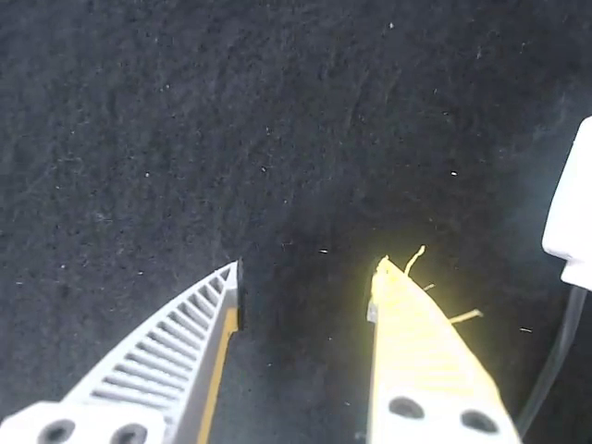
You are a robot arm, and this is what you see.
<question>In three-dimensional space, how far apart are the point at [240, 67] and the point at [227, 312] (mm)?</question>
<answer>86 mm</answer>
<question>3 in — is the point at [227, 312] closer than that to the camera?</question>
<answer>No</answer>
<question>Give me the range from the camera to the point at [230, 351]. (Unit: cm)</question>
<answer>14.5 cm</answer>
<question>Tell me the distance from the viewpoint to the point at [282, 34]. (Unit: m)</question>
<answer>0.149 m</answer>
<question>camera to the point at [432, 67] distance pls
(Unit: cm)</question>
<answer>14.8 cm</answer>
